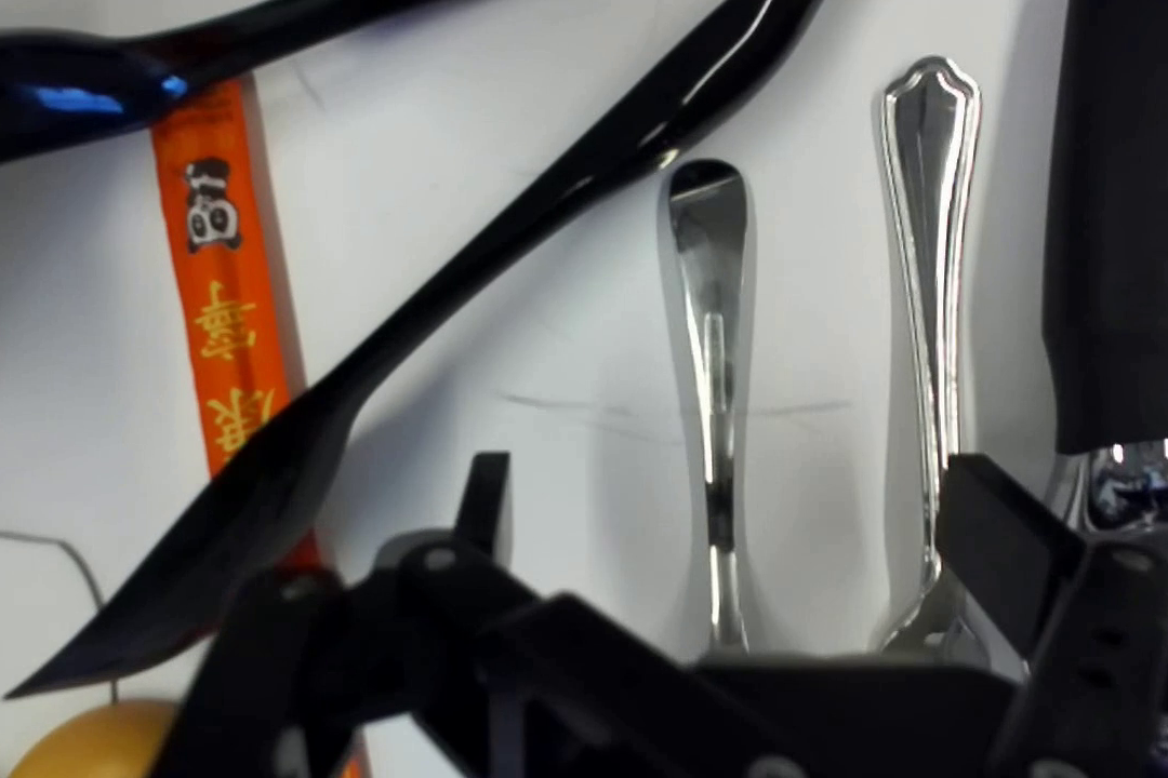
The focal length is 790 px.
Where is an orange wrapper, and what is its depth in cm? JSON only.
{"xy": [222, 269], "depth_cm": 19.8}
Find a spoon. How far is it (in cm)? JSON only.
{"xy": [724, 304], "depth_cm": 19.4}
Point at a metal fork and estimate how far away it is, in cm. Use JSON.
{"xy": [926, 195], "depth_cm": 19.0}
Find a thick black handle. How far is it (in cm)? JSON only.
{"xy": [1140, 215], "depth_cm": 16.4}
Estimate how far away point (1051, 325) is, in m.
0.17
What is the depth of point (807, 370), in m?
0.19
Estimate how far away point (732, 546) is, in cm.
19.2
